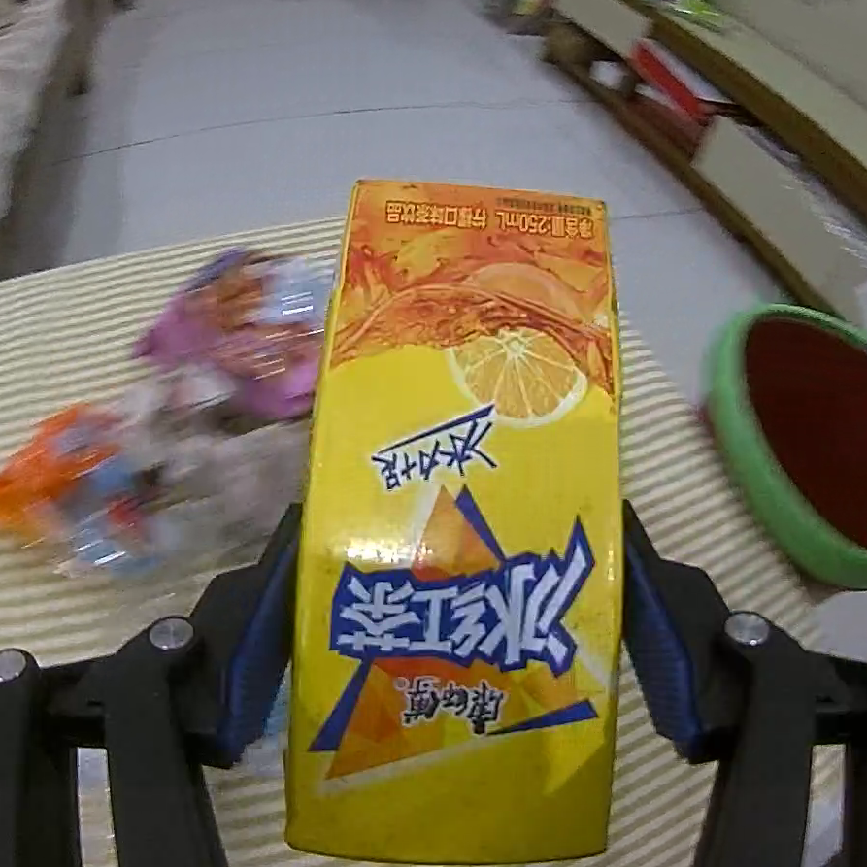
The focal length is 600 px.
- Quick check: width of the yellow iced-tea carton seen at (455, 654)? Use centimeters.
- 5.3 centimeters
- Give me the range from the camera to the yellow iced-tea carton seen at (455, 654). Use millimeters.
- 88 millimeters
